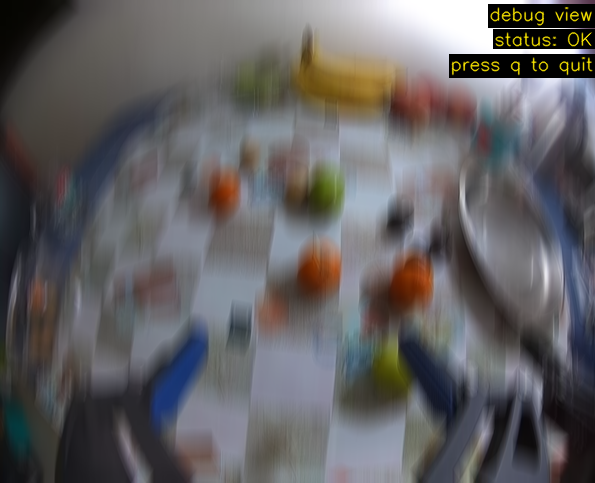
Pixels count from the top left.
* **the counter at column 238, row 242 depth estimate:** 22.0cm
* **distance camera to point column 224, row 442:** 14.1cm
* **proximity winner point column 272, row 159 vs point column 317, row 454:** point column 317, row 454
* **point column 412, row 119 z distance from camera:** 30.6cm
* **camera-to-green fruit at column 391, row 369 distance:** 14.0cm
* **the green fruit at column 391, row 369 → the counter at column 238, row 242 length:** 17.7cm
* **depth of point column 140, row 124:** 35.9cm
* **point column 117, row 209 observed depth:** 24.8cm
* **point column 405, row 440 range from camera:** 13.7cm
